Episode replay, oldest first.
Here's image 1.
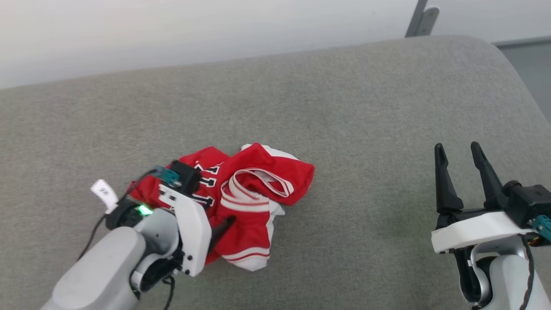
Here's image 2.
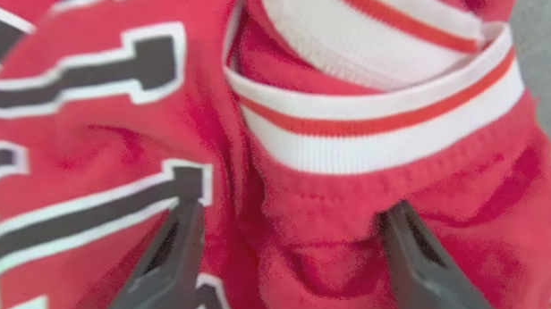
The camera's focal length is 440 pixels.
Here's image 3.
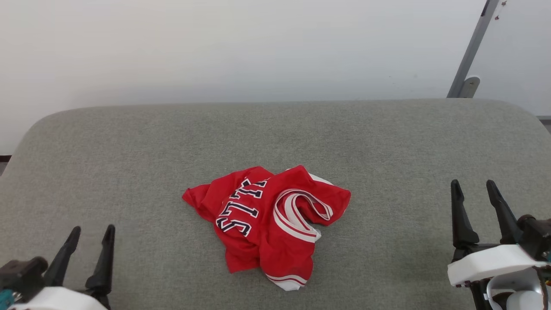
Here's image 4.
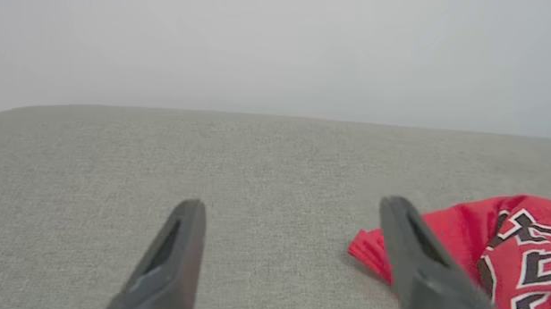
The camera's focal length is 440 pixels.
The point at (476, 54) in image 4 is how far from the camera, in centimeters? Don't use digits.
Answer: Sixty-three centimetres
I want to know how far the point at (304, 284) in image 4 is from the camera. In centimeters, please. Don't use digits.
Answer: Twenty-nine centimetres
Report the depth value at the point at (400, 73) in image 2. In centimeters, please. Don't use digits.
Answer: Nine centimetres
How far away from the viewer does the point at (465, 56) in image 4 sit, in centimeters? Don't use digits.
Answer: Sixty-three centimetres
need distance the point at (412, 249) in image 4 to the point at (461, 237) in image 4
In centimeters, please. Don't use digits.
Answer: Twenty-four centimetres
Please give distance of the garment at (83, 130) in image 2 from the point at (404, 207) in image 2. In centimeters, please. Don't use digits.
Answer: Seven centimetres
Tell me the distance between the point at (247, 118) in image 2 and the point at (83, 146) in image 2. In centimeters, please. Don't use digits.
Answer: Four centimetres
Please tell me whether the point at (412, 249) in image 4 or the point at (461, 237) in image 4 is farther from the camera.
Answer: The point at (461, 237) in image 4
